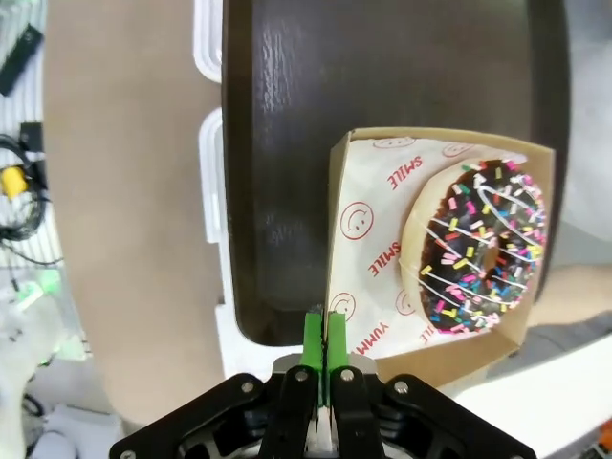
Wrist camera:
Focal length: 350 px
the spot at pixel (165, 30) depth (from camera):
37.8 centimeters
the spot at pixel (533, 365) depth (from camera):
71.5 centimeters
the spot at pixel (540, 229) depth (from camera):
14.5 centimeters
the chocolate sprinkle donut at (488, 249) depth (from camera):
13.9 centimeters
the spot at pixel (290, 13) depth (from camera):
20.9 centimeters
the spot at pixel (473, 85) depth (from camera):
23.5 centimeters
